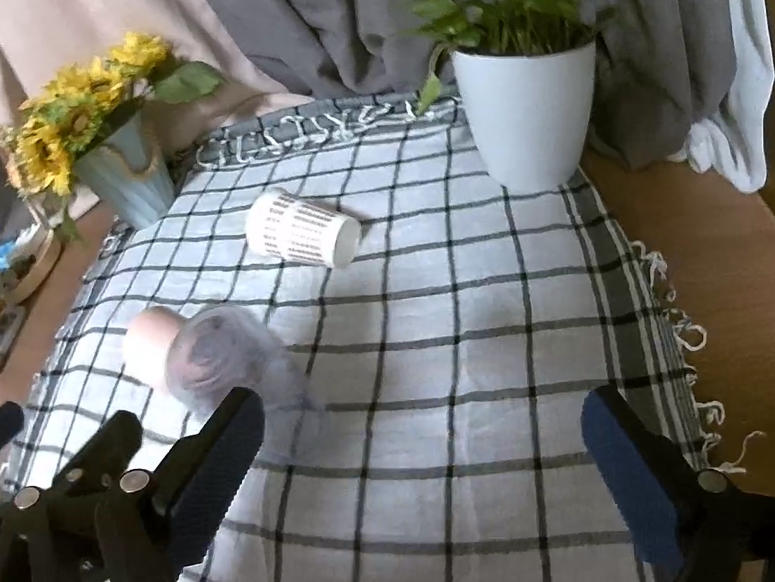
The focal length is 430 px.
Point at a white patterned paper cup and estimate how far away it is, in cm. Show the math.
Position in the image: (289, 228)
Edge pixels: (292, 260), (313, 203)
Span in pixels = sqrt((313 - 292)^2 + (260 - 203)^2) = 61 px
True span: about 5.8 cm
Depth = focal length * true span / span in pixels = 430 * 5.8 / 61 = 40.9 cm
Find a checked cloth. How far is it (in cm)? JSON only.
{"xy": [449, 536], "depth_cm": 23.2}
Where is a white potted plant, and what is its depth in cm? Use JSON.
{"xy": [519, 41], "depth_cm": 35.0}
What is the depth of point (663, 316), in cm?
29.8
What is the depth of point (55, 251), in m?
0.589
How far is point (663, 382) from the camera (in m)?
0.267
